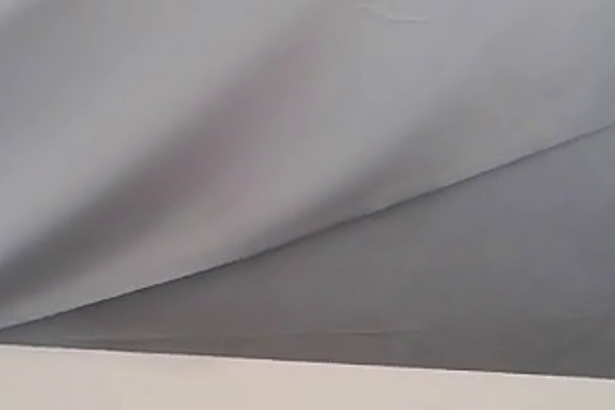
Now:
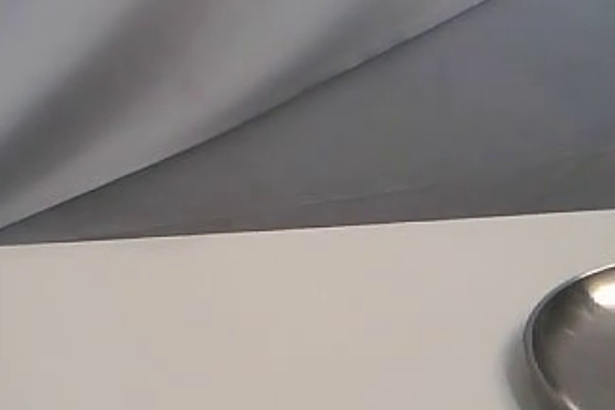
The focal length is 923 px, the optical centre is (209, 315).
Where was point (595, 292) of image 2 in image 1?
out of view
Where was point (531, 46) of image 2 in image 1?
[555, 208]
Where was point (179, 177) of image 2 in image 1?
[202, 293]
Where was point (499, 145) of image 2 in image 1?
[517, 299]
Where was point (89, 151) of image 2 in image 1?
[118, 258]
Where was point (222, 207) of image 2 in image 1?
[241, 327]
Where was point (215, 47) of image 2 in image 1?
[251, 175]
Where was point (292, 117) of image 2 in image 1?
[318, 249]
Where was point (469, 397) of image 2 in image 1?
out of view
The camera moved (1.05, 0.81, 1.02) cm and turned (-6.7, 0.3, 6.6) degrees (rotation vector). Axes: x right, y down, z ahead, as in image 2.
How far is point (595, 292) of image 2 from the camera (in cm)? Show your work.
In image 1: out of view, so can't triangulate
Estimated depth ≈ 56.0 cm
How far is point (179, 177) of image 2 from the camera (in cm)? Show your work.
In image 1: (202, 293)
Lens distortion: small
Without the rotation = (202, 293) rotated by (6.7, -0.3, -6.6) degrees = (188, 186)
Disparity in x = 188 - 179 = 9 px, too small to triangulate
Estimated depth ≈ 110.3 cm
